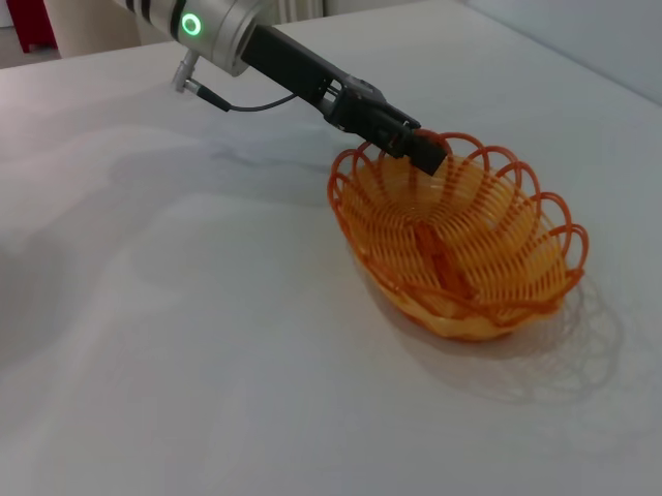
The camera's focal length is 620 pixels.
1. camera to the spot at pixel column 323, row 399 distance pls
29.6 centimetres
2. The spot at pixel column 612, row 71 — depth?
57.7 centimetres
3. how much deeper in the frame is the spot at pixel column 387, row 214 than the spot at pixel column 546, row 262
6.6 centimetres
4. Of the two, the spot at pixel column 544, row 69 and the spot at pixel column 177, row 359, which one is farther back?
the spot at pixel column 544, row 69
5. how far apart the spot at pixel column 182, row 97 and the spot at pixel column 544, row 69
34.8 centimetres
